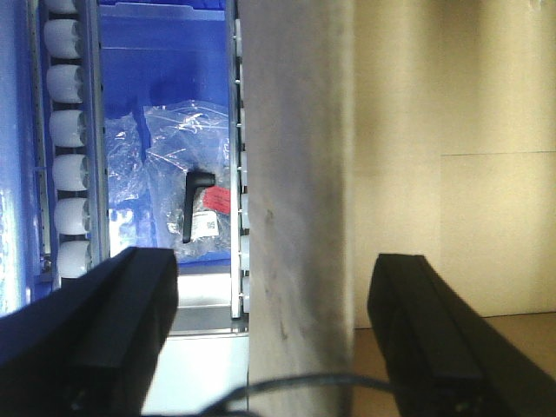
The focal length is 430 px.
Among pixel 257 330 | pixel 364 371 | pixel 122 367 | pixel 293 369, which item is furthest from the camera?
pixel 364 371

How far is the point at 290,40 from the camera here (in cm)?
9.5

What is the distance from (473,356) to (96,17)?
1.260ft

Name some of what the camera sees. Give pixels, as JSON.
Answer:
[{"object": "blue bin", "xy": [166, 104]}, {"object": "black handle", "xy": [188, 208]}]

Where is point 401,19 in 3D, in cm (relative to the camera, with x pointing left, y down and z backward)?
(-10.0, -12.6, -32.4)

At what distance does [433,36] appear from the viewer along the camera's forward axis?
0.330 m

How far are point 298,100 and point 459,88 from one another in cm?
29.0

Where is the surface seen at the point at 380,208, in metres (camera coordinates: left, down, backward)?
(-0.087, 0.016, -0.332)

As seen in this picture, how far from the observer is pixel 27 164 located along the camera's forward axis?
0.306 meters

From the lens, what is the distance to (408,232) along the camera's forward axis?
335 millimetres

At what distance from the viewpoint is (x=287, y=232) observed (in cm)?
11.0

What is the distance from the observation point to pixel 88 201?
1.208 ft

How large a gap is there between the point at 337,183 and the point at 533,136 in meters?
0.337

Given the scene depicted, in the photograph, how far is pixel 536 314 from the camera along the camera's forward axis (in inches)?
14.07

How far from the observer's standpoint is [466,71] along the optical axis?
0.337m

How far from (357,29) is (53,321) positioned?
0.982 ft

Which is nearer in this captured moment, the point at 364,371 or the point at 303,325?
the point at 303,325

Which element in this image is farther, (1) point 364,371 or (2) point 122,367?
(1) point 364,371
